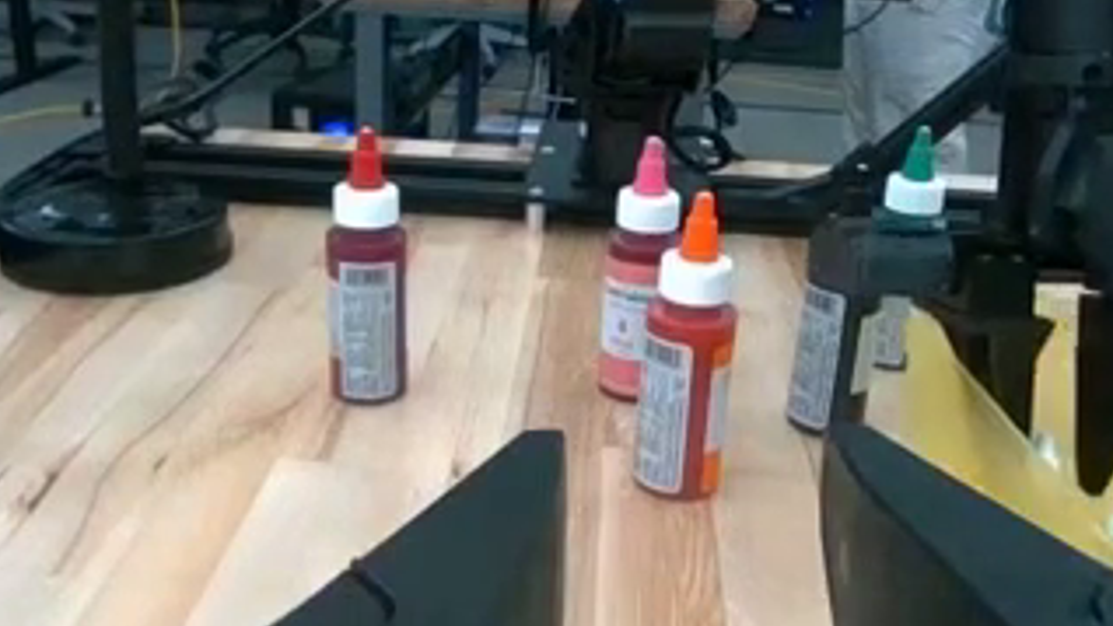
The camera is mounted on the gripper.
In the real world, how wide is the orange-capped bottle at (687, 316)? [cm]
3 cm
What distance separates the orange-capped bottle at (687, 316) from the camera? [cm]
42 cm
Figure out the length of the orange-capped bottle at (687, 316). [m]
0.12 m
